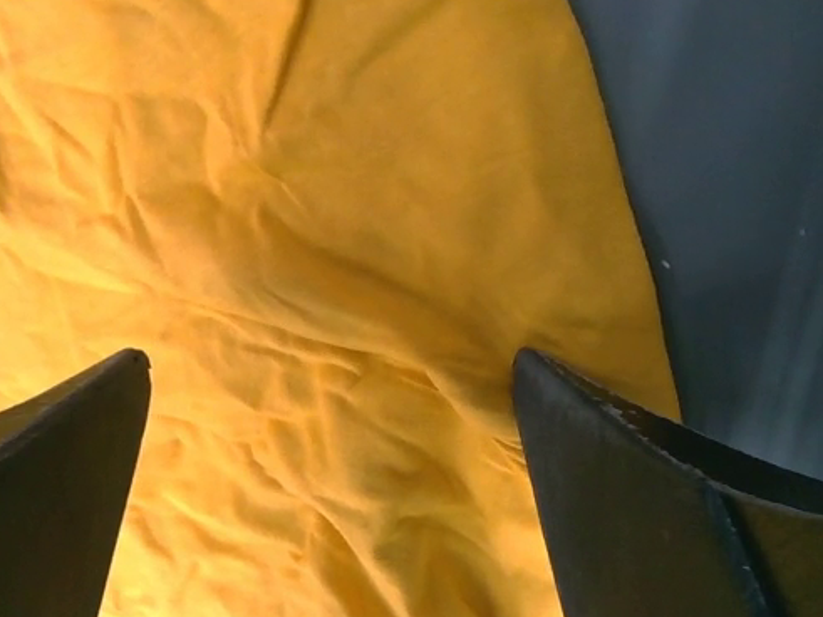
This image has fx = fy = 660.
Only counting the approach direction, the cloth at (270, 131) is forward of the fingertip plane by 3.8 centimetres.
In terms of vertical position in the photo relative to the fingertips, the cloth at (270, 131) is further up.
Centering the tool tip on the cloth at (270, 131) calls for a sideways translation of 1.3 centimetres left.
